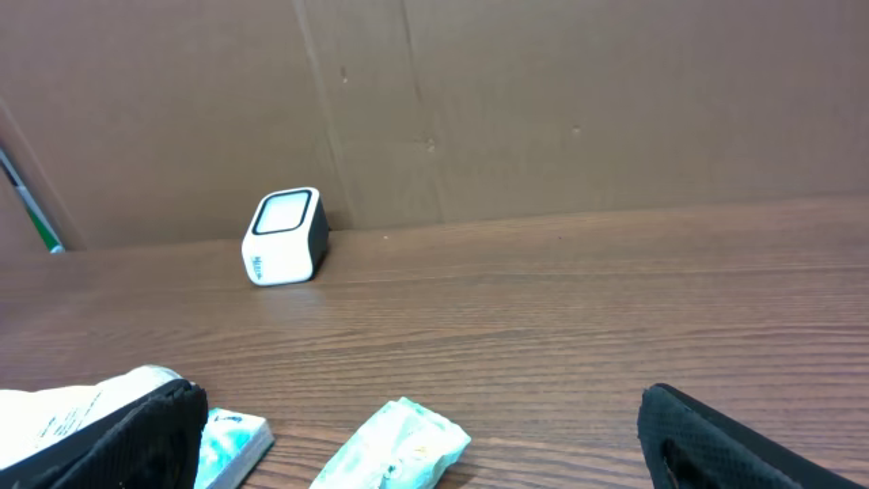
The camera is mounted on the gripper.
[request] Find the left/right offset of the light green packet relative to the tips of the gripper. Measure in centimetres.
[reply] Should be 2.1cm to the left.
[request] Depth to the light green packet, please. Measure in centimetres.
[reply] Around 26.5cm.
